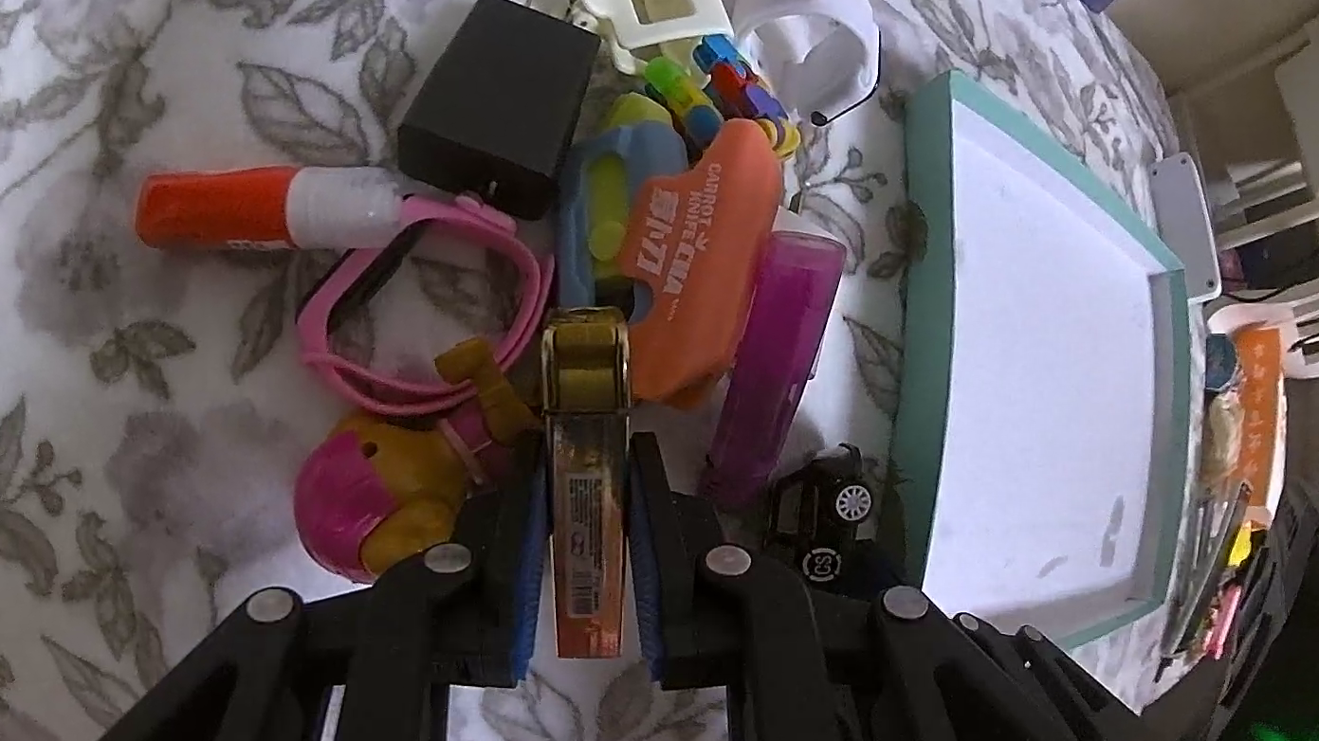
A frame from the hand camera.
**Which is nearer to the camera, would you say: the tray or the purple case?
(A) the purple case (B) the tray**
A

**What length does the orange toy knife have?
(A) 19.6 cm (B) 6.5 cm (C) 11.3 cm**
B

**Hey, how wide's the gold lighter? Use cm.**
1.4 cm.

**The black charger and the orange glue stick: which of them is farther from the lens?
(A) the black charger (B) the orange glue stick**
A

**For the orange toy knife and the pink strap, whose distance to the camera is larger?
(A) the pink strap (B) the orange toy knife**
A

